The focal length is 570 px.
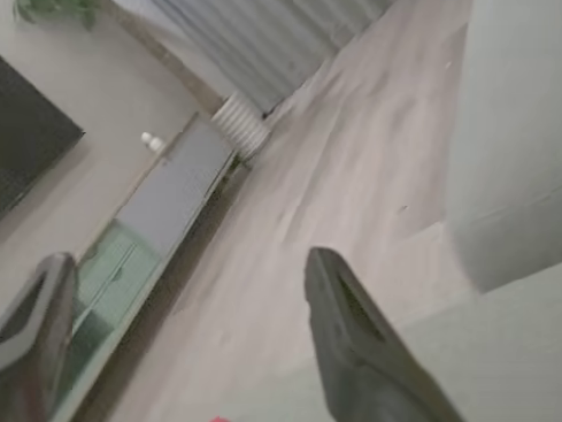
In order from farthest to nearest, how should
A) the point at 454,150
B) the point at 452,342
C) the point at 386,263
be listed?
the point at 386,263 > the point at 454,150 > the point at 452,342

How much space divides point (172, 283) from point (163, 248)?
305 mm

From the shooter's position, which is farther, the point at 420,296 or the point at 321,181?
the point at 321,181

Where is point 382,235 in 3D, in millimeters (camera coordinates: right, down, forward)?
(258, 64, 1550)

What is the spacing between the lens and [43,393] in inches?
3.15

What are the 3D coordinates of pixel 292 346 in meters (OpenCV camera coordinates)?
(0.027, 0.350, 1.480)

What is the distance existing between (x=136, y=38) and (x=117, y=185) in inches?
44.07

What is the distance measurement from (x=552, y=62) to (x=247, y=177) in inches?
106.49

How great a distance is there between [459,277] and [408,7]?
2482 millimetres

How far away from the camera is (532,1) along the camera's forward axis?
854 mm

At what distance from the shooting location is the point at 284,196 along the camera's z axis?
8.207 ft

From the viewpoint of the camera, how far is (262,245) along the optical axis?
2.251m

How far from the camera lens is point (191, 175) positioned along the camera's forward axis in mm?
3017

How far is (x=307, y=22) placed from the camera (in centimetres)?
392.8

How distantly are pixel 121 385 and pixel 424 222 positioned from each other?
1523mm

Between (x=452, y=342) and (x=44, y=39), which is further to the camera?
(x=44, y=39)

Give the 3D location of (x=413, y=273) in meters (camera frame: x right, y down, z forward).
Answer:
(0.283, 0.137, 1.303)

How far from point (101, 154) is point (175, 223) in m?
0.713

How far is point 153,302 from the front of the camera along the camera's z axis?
2.903m

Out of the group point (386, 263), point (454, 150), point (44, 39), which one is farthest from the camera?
point (44, 39)

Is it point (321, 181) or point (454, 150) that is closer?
point (454, 150)

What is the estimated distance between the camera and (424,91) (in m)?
2.122

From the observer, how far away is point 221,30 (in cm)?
411.7
